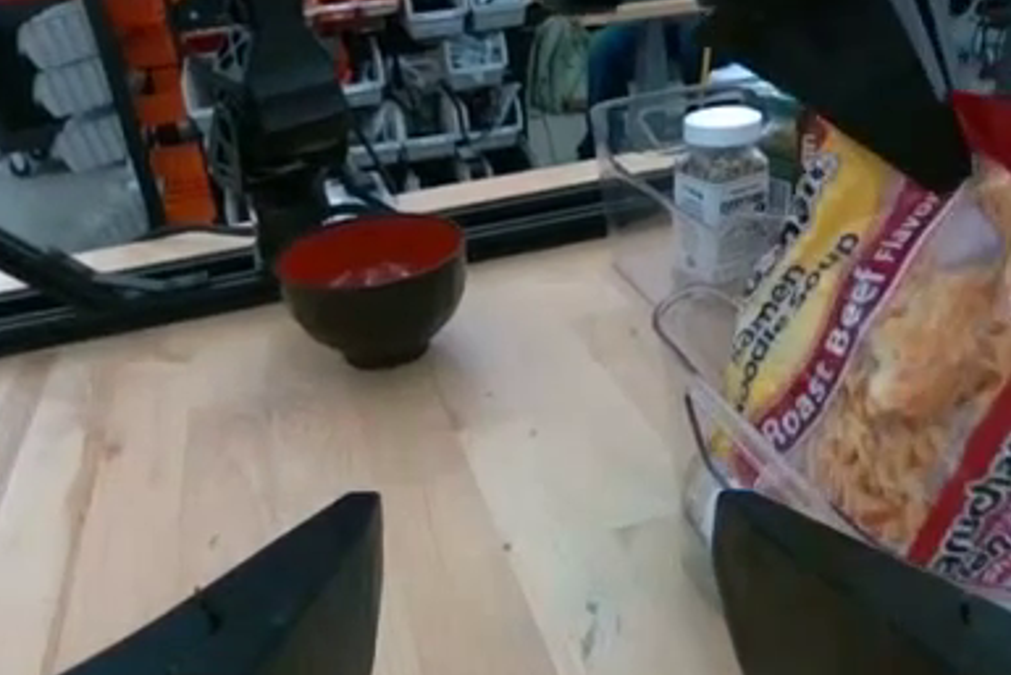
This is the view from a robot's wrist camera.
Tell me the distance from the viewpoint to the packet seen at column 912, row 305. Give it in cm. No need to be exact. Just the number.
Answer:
23
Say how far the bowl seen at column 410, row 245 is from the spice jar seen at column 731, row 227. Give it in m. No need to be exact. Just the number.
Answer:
0.19
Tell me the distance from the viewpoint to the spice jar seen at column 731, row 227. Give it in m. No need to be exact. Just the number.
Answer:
0.49
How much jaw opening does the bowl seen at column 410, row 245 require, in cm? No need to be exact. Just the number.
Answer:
10
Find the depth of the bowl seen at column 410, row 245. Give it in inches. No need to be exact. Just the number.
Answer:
21
